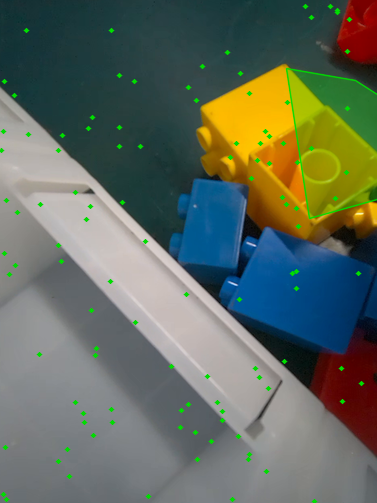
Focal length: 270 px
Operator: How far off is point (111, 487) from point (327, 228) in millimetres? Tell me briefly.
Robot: Point (327, 228) and point (111, 487) are 126 millimeters apart.
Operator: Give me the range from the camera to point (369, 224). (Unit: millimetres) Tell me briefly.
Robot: Point (369, 224) appears at a camera distance of 102 millimeters.
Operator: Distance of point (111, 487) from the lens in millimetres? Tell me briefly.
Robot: In camera coordinates, point (111, 487) has a depth of 96 millimeters.
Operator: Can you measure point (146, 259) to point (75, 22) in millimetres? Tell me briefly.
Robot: Straight-line distance, point (146, 259) to point (75, 22): 166 millimeters.
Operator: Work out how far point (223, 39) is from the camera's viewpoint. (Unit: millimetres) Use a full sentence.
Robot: The distance between the camera and point (223, 39) comes out to 167 millimeters.
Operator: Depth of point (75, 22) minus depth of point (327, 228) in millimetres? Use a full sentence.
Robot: Point (75, 22) sits deeper in the scene than point (327, 228), by 79 millimeters.
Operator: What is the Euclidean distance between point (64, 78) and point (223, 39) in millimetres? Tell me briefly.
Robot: distance from point (64, 78) to point (223, 39) is roughly 84 millimeters
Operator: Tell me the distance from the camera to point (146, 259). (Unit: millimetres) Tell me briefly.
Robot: Point (146, 259) has a depth from the camera of 86 millimeters.
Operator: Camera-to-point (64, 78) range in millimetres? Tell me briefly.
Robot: The camera is separated from point (64, 78) by 167 millimeters.
